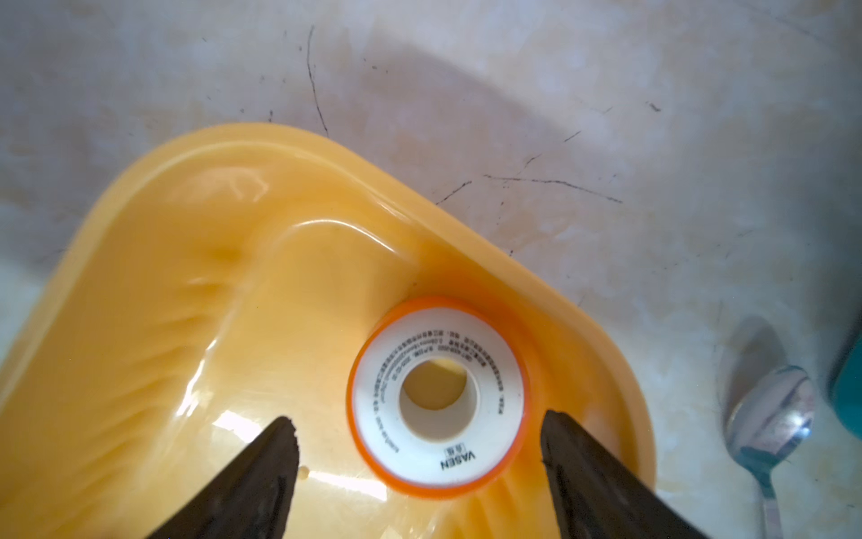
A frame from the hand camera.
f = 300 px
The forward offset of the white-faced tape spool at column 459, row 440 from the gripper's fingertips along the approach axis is 14 mm.
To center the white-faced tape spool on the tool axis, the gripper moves 14 mm to the right and 24 mm down.
